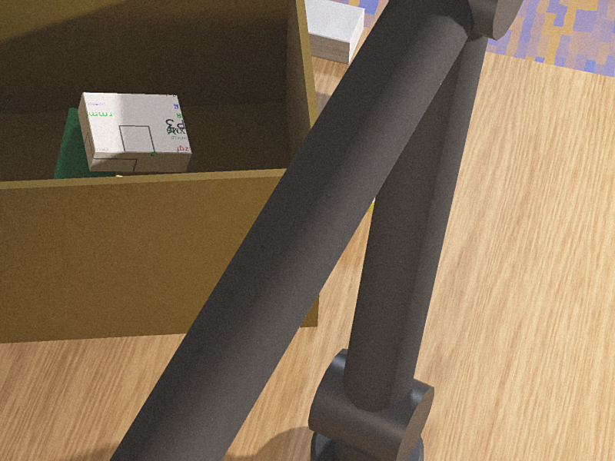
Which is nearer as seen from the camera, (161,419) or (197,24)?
(161,419)

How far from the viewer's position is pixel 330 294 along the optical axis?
1.624 meters

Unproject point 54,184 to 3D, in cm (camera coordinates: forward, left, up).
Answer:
(141.4, 21.3, 3.9)

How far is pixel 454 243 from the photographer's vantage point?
1.668m

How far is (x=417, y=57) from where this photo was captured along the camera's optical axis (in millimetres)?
1084

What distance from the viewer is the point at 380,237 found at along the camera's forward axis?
127.5 centimetres

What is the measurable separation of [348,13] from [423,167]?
0.638 metres

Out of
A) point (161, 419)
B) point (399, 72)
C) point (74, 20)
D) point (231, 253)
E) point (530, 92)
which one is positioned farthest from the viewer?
point (530, 92)

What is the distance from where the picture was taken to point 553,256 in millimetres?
1661

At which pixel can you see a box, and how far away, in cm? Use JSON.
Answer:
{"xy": [134, 133], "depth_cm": 154.5}

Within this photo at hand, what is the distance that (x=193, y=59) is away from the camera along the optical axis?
1.719 m

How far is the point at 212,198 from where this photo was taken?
4.728ft

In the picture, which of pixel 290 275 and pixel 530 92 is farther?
pixel 530 92

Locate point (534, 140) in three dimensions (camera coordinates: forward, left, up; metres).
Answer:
(1.759, -0.237, 0.094)

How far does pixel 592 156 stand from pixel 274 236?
0.782m

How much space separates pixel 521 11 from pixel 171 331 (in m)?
1.580

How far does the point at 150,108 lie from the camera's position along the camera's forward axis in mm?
1572

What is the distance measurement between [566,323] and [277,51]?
0.405 meters
